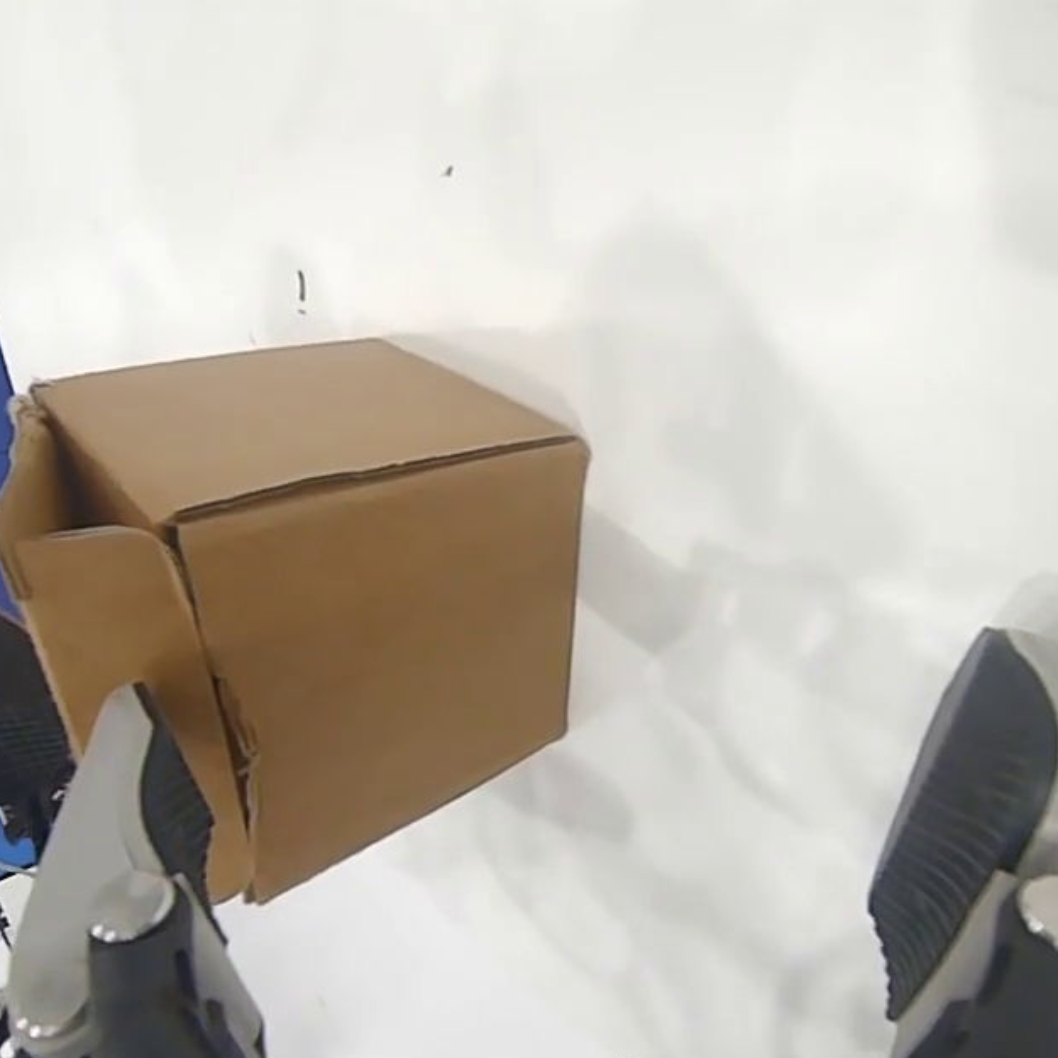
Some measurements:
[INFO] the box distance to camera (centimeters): 13.1
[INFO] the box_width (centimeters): 10.1
